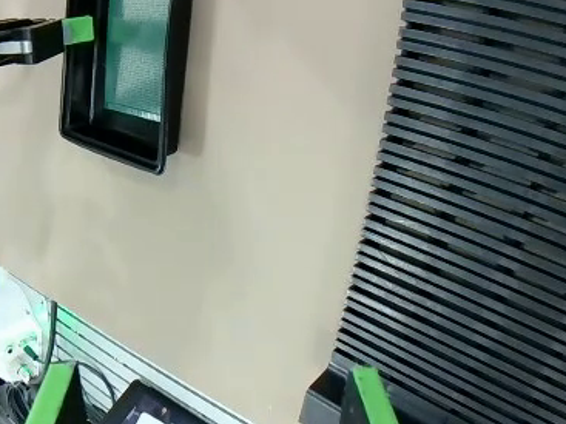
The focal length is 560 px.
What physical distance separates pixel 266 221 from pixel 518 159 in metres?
0.19

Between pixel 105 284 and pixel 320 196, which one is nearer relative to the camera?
pixel 320 196

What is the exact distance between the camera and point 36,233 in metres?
0.61

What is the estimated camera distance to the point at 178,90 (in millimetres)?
413

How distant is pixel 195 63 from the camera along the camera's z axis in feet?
1.34

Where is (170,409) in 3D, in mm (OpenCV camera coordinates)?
(-154, 279, 734)

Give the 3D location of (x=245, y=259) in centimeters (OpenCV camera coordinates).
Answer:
(-2.8, 3.7, 42.2)

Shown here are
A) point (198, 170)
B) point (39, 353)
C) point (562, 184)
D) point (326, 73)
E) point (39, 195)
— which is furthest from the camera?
point (39, 353)

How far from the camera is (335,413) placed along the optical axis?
34.0cm

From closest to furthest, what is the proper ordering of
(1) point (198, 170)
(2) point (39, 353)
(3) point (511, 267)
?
(3) point (511, 267)
(1) point (198, 170)
(2) point (39, 353)

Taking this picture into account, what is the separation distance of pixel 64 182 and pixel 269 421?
0.32 meters

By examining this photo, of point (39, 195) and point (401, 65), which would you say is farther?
point (39, 195)

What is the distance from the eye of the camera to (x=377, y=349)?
33.8 cm

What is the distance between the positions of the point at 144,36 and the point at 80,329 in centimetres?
59.5

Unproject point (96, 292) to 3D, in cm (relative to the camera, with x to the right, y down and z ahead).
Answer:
(-19.7, 8.5, 55.9)

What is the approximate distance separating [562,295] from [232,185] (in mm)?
247

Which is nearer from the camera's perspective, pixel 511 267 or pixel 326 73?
pixel 511 267

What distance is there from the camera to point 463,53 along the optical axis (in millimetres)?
271

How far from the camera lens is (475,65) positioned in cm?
26.9

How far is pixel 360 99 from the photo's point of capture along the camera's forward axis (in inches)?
13.26

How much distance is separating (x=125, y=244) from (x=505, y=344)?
355 mm

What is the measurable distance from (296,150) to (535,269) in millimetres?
175

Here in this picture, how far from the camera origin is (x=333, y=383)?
1.167ft
